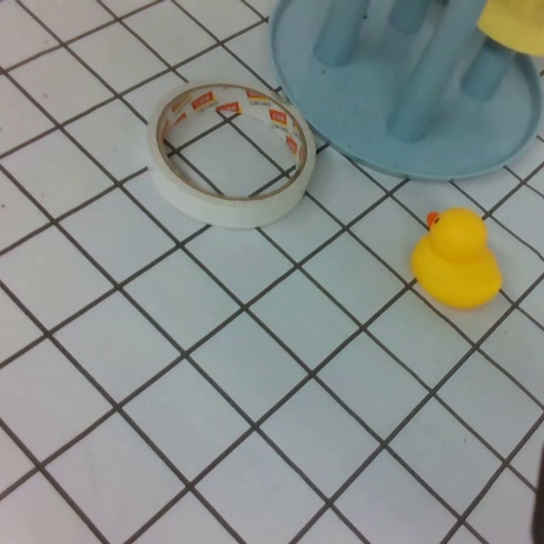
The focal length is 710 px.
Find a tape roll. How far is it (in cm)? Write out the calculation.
Position in the image: (234, 151)
Opposite edges: (148, 155), (316, 155)
Size in pixels = 316 - 148 = 168 px
Physical size ≈ 9.0 cm
Distance = focal length × physical size / size in pixels = 710 × 9.0 / 168 = 38.0 cm
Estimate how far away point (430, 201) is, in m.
0.415
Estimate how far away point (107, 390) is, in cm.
31.8
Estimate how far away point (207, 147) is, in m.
0.398
